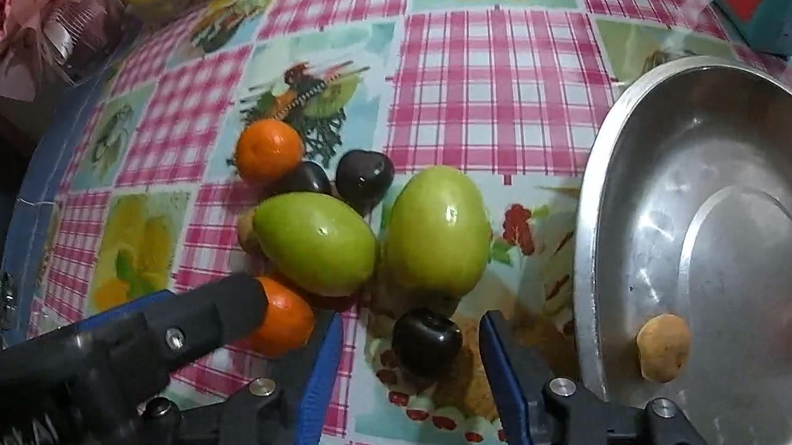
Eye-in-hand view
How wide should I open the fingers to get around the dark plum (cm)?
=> 2.6 centimeters
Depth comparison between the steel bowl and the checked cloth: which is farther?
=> The checked cloth
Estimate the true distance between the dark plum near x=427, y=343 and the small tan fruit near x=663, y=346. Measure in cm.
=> 8.8 centimeters
